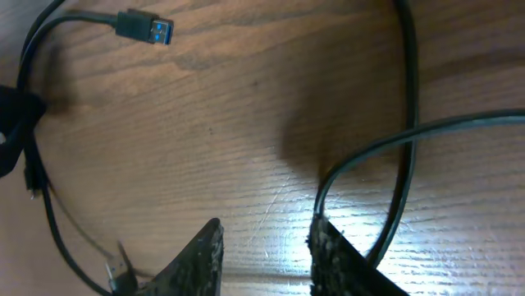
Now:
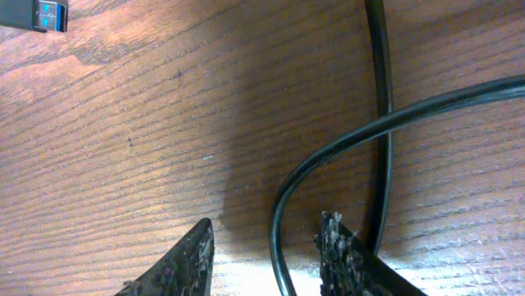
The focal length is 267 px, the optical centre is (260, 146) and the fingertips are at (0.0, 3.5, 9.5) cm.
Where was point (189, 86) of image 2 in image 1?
[262, 93]
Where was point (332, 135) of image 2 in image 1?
[369, 138]
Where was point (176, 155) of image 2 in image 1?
[246, 144]
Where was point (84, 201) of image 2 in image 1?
[168, 173]
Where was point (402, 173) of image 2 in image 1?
[421, 171]
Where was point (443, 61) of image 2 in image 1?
[459, 91]
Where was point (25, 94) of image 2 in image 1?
[131, 88]
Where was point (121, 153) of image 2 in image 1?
[203, 139]
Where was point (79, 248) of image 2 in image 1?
[161, 209]
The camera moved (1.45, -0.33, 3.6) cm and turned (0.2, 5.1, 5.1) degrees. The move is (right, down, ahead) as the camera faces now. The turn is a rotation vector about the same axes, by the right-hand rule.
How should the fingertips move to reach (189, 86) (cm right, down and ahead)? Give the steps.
In image 1: (262, 93)
Lens distortion: small
With the camera's turn undone = (262, 93) rotated by (-0.2, -5.1, -5.1) degrees = (234, 95)
Disparity in x = 234 - 189 = 45 px
Pixels from centre = 234 - 260 = -26 px
Depth = (focal length · move right - pixels from centre · move ahead) / disparity = (267 · 1.45 - (-26) · 3.6) / 45 = (387.15 - (-93.6)) / 45 = 480.75 / 45 = 10.7 cm
Right of the camera = (x - centre x) · depth / focal length = (189 - 260) · 10.7 / 267 = -2.8 cm
Down from the camera = (y - centre y) · depth / focal length = (86 - 146) · 10.7 / 267 = -2.4 cm
Offset = (right, down, depth) - fingertips = (-2.8, -2.4, 10.7) - (0.0, 3.5, 9.5) = (-2.8, -5.9, 1.2) cm
If I closed now, would that point be between the fingertips? no
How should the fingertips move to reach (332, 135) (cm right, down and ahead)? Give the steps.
In image 1: (369, 138)
Lens distortion: small
With the camera's turn undone = (369, 138) rotated by (-0.2, -5.1, -5.1) degrees = (341, 131)
Disparity in x = 341 - 332 = 9 px, too small to triangulate
Estimated depth ≈ 9.5 cm
Right of the camera = (x - centre x) · depth / focal length = (332 - 260) · 9.5 / 267 = 2.6 cm
Down from the camera = (y - centre y) · depth / focal length = (135 - 146) · 9.5 / 267 = -0.4 cm
Offset = (right, down, depth) - fingertips = (2.6, -0.4, 9.5) - (0.0, 3.5, 9.5) = (2.6, -3.9, 0.0) cm
If I closed now, would that point be between the fingertips? no
